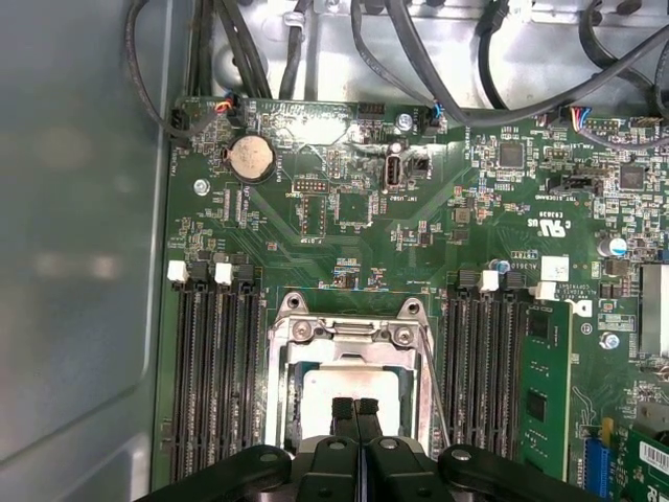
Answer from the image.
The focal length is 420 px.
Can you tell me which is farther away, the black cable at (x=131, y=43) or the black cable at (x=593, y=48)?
the black cable at (x=593, y=48)
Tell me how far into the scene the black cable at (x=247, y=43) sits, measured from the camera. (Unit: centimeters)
20.6 cm
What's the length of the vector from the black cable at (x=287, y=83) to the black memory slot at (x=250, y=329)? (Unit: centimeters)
12.4 cm
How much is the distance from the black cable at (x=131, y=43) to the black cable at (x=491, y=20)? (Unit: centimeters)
16.5 cm
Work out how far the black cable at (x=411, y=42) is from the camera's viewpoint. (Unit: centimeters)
14.4 cm
